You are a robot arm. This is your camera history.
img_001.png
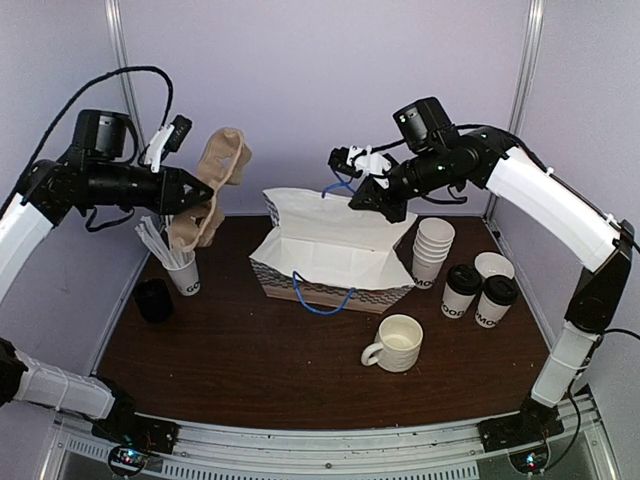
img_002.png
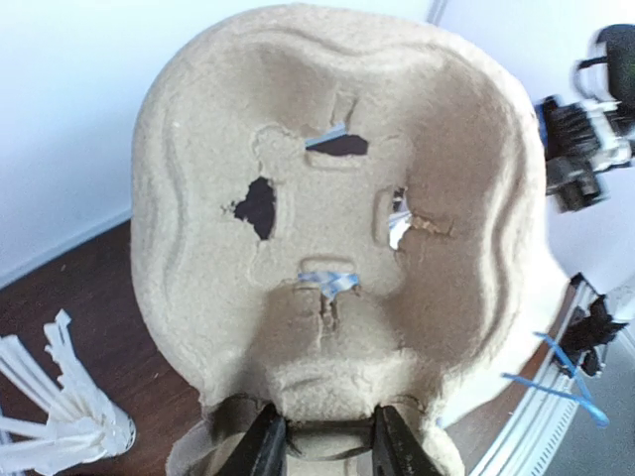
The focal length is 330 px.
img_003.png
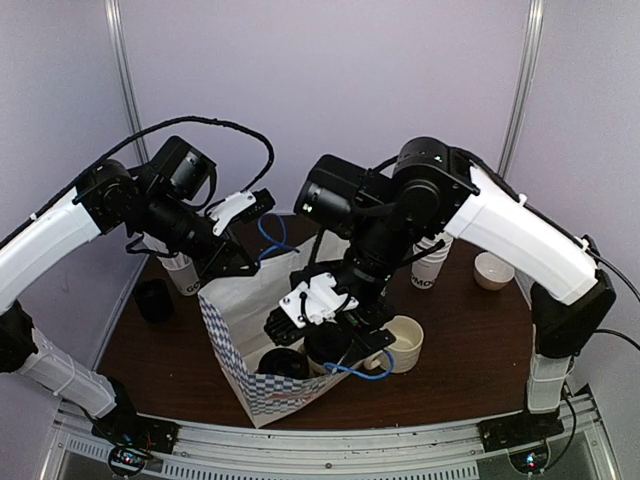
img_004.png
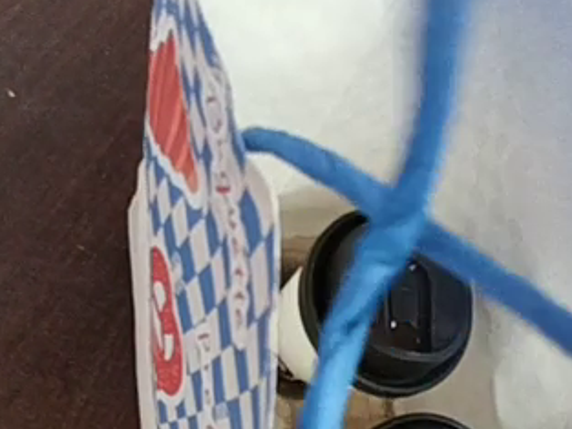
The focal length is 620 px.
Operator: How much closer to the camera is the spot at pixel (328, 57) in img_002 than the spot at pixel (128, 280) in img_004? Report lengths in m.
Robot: 0.316 metres
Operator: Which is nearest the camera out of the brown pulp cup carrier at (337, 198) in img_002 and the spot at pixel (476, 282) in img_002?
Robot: the spot at pixel (476, 282) in img_002
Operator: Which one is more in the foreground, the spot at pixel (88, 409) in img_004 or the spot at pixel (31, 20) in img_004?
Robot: the spot at pixel (88, 409) in img_004
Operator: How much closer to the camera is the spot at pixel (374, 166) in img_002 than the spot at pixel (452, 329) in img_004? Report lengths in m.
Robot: 0.161 metres
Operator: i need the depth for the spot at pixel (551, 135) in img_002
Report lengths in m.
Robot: 0.219 metres
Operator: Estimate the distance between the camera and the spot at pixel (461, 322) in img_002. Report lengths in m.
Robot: 0.085 metres
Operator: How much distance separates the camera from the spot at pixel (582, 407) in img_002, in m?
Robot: 0.492 metres
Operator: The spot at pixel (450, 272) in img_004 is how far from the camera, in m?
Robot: 0.274 metres
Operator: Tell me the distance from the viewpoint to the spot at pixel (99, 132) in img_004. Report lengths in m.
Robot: 0.409 metres
